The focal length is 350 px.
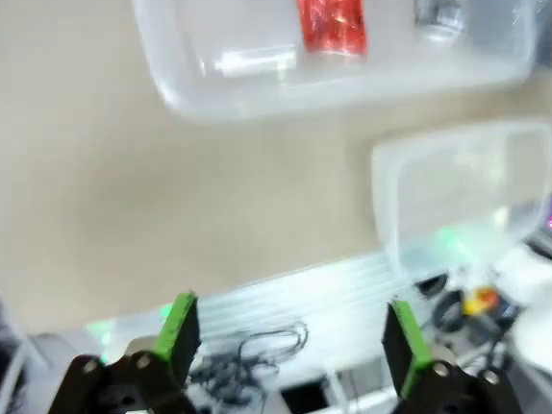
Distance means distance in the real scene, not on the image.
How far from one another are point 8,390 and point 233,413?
1.262 m

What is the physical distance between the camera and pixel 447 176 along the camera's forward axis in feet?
1.765

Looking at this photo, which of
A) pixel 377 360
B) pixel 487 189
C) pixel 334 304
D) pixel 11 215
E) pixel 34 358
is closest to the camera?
pixel 11 215

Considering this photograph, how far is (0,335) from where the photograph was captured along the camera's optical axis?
1425 mm

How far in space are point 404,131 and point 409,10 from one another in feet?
0.599

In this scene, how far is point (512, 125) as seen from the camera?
0.481 m

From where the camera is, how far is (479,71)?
0.474m

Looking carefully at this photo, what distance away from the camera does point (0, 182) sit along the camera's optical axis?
391mm

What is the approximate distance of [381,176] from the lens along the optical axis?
47.4cm

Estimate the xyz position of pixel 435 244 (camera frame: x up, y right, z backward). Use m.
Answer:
(-0.067, 0.292, -0.593)

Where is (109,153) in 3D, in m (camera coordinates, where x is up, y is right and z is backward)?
(0.072, -0.217, -0.416)

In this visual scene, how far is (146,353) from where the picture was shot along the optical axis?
10.3 cm

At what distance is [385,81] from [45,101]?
1.507 feet

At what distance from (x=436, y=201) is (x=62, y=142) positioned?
0.582 m

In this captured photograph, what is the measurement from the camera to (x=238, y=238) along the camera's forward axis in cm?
50.5

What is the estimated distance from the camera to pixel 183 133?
0.428 metres

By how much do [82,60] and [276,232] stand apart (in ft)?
1.190

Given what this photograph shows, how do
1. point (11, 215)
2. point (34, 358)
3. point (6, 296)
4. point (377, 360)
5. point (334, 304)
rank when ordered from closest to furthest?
point (11, 215) < point (6, 296) < point (334, 304) < point (377, 360) < point (34, 358)

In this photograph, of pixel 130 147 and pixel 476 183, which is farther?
pixel 476 183

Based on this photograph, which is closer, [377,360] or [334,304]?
[334,304]

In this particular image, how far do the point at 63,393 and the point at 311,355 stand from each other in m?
0.853

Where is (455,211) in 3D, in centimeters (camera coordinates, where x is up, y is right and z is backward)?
(-0.6, 32.4, -57.4)
